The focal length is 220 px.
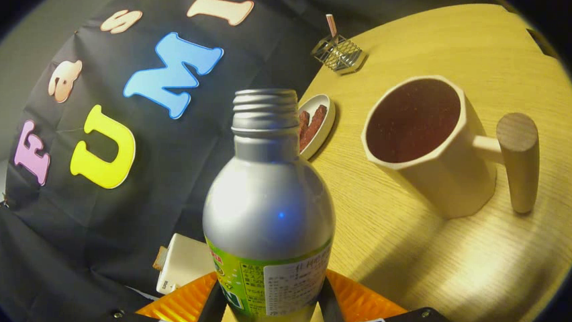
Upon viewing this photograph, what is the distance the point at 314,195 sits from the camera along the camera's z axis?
8.6 centimetres

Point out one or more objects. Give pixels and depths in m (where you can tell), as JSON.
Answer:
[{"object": "table", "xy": [442, 272], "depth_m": 0.130}, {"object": "cup", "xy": [427, 143]}, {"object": "uncapped silver bottle", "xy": [267, 218], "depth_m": 0.076}]

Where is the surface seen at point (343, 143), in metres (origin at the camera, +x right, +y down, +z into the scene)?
(0.103, -0.038, 0.387)

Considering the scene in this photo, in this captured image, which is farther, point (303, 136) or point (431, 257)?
point (303, 136)

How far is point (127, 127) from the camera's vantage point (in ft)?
2.065

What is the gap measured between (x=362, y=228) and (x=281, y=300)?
183 millimetres

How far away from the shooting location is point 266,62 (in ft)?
2.507

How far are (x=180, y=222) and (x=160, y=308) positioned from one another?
73.4 cm

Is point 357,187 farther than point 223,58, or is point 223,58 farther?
point 223,58

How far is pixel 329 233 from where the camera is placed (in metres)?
0.089

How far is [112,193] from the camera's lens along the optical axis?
2.015 ft

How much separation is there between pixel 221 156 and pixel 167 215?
0.319m

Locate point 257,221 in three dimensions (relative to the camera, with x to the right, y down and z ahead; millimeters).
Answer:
(-10, 25, 76)

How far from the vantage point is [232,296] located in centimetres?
9.2

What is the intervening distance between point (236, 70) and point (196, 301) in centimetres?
81.2

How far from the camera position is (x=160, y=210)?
681 mm

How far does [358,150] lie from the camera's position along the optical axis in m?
0.343

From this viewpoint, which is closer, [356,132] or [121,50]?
[356,132]
